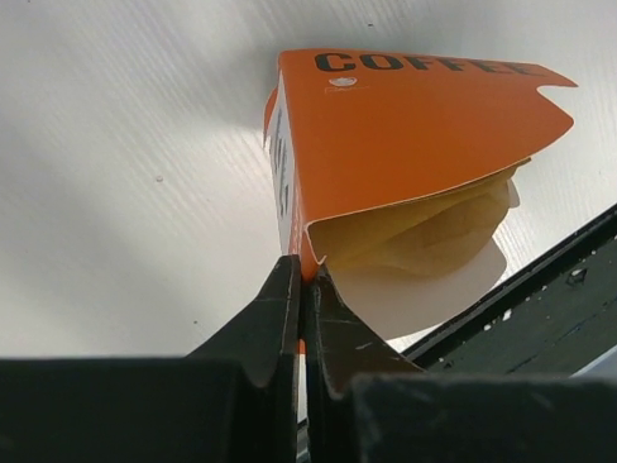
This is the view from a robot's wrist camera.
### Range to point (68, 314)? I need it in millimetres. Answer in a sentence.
It's roughly 280 mm from the lens.

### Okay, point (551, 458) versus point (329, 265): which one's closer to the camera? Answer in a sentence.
Point (551, 458) is the nearer one.

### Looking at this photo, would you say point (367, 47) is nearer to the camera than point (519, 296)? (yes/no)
yes

